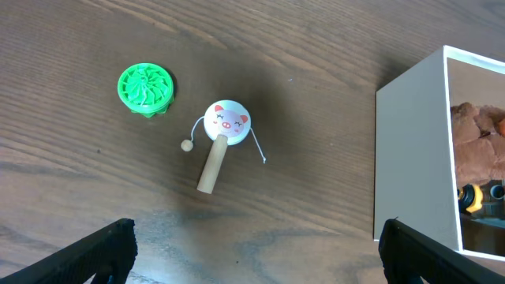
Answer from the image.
Q1. Gripper-to-green round toy @ 144,83 alignment offset, please.
A1. left 10.6 cm, up 1.5 cm

Q2. so is the plush @ 477,121 left of the tool tip or what
A2. no

Q3. How big is the gap between the gripper tips and the pig-faced rattle drum @ 226,117?
A3. 18.9 cm

Q4. how far is the green round toy @ 144,83 in front of gripper along the direction its pointing
A4. 17.6 cm

